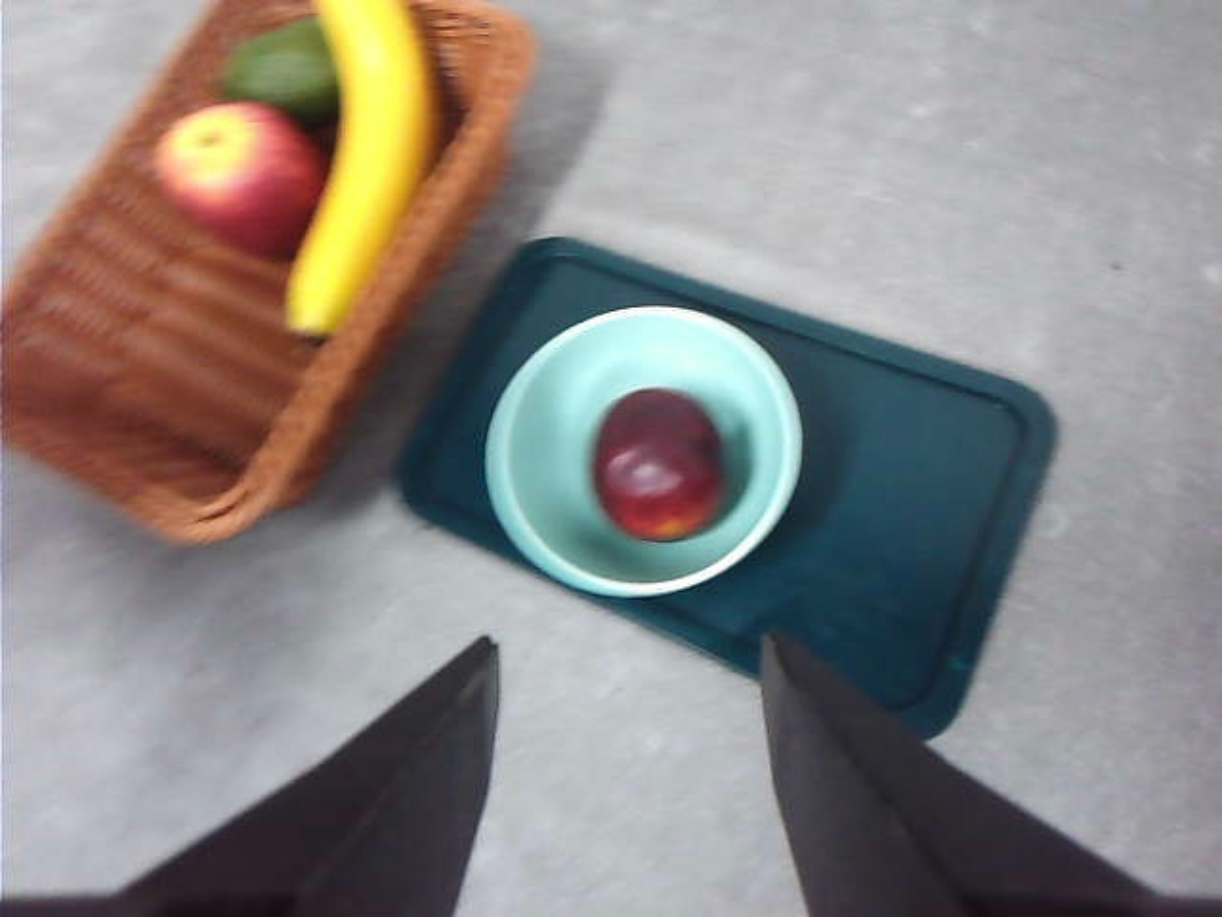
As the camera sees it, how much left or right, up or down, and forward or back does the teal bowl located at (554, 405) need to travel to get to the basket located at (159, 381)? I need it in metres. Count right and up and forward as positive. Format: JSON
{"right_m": -0.210, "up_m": 0.017, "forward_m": 0.074}
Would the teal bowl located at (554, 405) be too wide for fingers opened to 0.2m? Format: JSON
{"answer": false}
